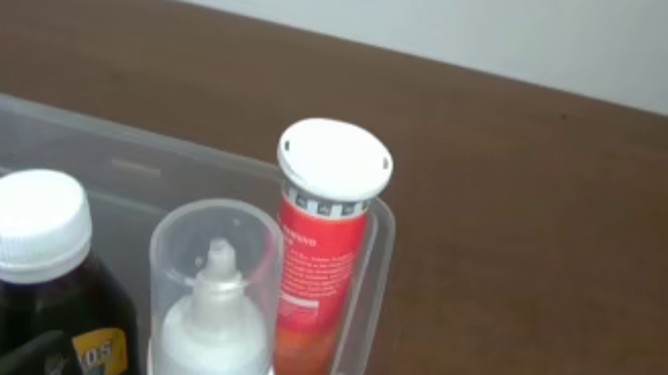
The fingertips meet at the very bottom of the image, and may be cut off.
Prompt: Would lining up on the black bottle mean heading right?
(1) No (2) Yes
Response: (1)

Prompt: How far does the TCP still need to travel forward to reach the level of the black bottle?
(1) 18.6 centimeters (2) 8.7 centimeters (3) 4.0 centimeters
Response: (2)

